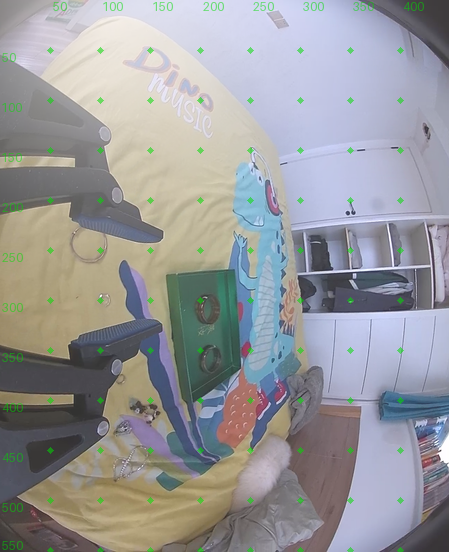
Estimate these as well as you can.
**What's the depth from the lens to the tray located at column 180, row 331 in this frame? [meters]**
0.423

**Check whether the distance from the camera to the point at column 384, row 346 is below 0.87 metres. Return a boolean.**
false

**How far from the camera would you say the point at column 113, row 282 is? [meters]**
0.343

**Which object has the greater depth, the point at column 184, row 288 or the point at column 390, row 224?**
point at column 390, row 224

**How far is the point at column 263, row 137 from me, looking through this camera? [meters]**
1.039

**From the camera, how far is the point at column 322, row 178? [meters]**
1.974

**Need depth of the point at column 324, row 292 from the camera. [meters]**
1.728

